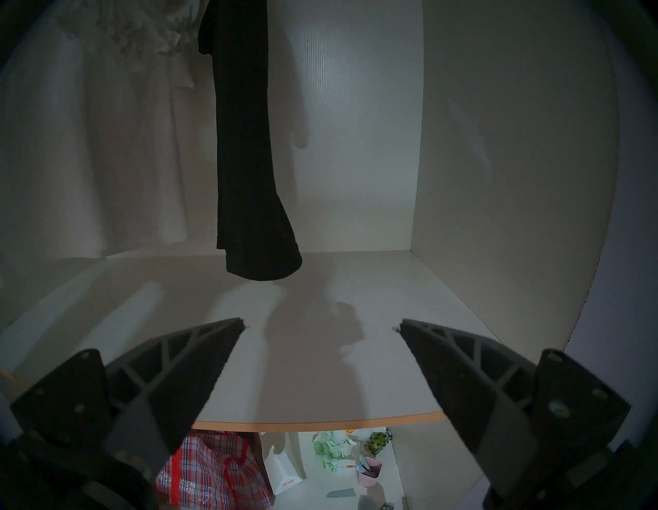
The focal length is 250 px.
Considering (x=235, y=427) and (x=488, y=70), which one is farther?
(x=488, y=70)

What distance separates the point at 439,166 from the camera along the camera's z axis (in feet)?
1.843

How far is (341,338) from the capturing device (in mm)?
404

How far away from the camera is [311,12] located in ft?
1.675

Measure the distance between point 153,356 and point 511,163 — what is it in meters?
0.464

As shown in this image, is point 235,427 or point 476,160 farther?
point 476,160

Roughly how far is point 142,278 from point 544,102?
878 millimetres

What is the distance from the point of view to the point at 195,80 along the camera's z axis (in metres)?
0.558

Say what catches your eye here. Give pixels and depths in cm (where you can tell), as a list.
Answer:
- black garment (246, 141)
- wood-edged shelf (321, 425): 26.8 cm

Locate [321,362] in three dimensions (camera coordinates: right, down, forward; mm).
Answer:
(-5, 159, 357)

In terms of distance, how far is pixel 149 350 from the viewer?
70 millimetres

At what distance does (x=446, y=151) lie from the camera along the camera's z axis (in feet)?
1.729

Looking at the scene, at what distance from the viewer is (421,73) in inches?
22.97

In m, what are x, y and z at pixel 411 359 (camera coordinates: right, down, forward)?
(0.128, 0.158, 0.357)

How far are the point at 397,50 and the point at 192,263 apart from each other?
31.04 inches

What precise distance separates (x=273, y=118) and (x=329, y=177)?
20.5 centimetres

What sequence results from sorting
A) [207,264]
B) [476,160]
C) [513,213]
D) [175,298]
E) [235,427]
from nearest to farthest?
1. [235,427]
2. [513,213]
3. [476,160]
4. [175,298]
5. [207,264]

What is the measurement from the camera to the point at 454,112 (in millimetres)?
480
